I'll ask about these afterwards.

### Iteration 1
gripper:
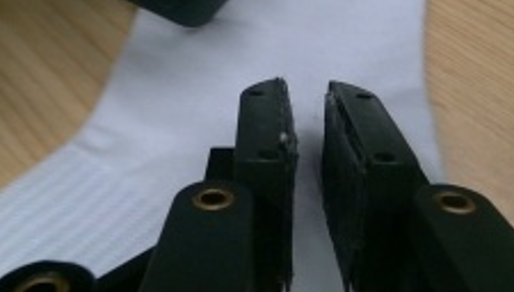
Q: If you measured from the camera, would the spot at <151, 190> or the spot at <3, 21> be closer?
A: the spot at <151, 190>
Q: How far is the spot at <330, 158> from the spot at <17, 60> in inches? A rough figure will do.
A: 4in
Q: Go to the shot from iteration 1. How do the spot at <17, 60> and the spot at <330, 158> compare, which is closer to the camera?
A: the spot at <330, 158>
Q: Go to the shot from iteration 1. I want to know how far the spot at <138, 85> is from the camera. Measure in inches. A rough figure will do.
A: 6in

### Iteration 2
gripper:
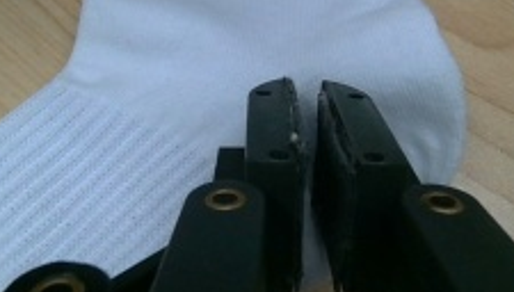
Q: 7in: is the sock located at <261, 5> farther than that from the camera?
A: no
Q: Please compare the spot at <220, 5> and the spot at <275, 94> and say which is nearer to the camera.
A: the spot at <275, 94>
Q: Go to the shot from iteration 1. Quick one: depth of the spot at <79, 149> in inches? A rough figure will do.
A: 5in

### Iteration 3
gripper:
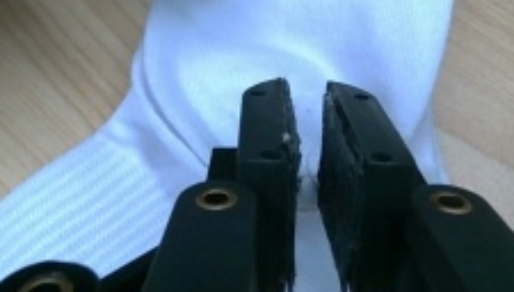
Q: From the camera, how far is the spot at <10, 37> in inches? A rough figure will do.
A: 6in
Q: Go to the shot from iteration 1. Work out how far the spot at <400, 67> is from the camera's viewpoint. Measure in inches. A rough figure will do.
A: 6in

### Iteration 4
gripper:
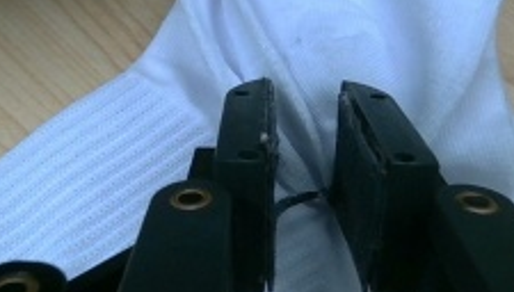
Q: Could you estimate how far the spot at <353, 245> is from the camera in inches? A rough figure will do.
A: 3in
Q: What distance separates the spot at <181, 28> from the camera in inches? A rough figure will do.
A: 5in
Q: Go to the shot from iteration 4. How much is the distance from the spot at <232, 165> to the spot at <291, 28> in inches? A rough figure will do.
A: 2in
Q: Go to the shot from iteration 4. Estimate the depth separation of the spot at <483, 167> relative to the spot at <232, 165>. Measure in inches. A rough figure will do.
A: 1in
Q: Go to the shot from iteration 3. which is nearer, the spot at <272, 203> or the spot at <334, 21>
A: the spot at <272, 203>
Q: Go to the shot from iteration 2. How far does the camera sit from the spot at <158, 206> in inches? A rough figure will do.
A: 4in
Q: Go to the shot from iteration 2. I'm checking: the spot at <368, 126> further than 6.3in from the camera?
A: no
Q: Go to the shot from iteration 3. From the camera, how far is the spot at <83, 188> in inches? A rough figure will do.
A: 5in
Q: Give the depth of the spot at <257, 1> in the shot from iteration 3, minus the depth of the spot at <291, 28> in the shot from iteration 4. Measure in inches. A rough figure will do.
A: 1in
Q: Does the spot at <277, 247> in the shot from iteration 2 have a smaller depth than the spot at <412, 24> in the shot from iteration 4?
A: yes
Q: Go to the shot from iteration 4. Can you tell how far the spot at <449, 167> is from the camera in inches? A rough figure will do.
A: 4in
